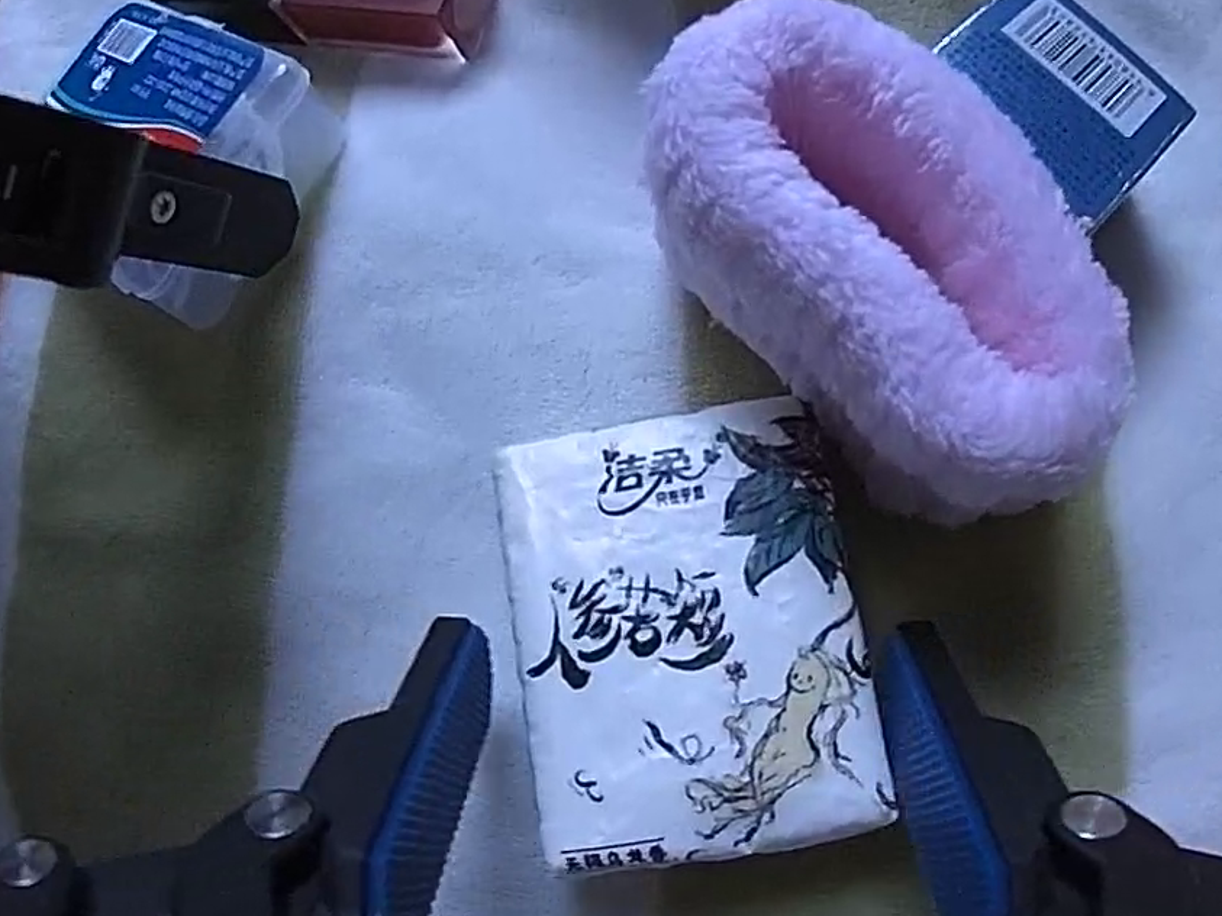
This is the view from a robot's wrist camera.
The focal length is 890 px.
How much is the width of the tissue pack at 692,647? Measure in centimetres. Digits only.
4.2
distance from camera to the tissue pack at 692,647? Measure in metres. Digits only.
0.103
